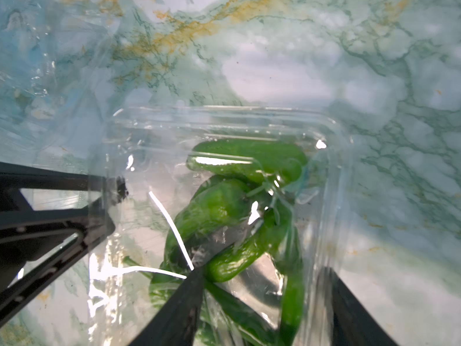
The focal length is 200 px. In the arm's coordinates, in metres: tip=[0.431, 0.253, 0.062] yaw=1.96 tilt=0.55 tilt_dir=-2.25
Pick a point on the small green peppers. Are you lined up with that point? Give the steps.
Small green peppers: pixel (217, 208)
Going straight down, the gripper lands at: (267, 258)
Offset right in the picture ≈ -0.031 m
Offset up in the picture ≈ 0.027 m
Picture right, in the arm's axes = (cos(yaw), sin(yaw)) = (cos(1.96), sin(1.96)) = (-0.379, 0.925)
Picture up, in the arm's axes = (-sin(yaw), cos(yaw)) = (-0.925, -0.379)
Move = offset right · picture right + offset up · picture up = -0.031 · (-0.379, 0.925) + 0.027 · (-0.925, -0.379) = (-0.013, -0.039) m
Goal = tip + move = (0.431, 0.253) + (-0.013, -0.039) = (0.418, 0.214) m
Length of the move = √((-0.013)² + (-0.039)²) = 0.041 m
Lined up (within 0.02 m)? 0.041 ≥ 0.02, so no
